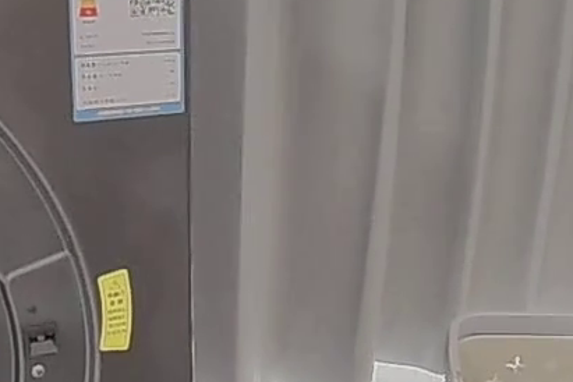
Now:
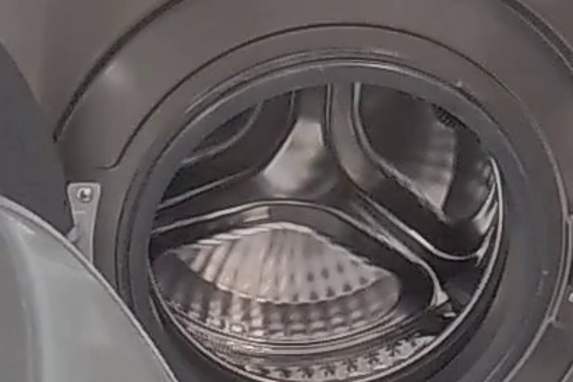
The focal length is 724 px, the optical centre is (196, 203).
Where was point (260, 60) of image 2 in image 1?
out of view
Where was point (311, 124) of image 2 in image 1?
out of view
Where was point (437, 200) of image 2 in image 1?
out of view
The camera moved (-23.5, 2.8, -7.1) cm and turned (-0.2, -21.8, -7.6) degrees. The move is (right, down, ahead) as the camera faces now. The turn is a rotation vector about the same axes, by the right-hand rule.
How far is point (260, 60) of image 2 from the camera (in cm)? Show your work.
Match in image 1: out of view, so can't triangulate
Estimated depth ≈ 47.7 cm
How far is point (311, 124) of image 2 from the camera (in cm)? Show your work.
Match in image 1: out of view, so can't triangulate
Estimated depth ≈ 77.5 cm
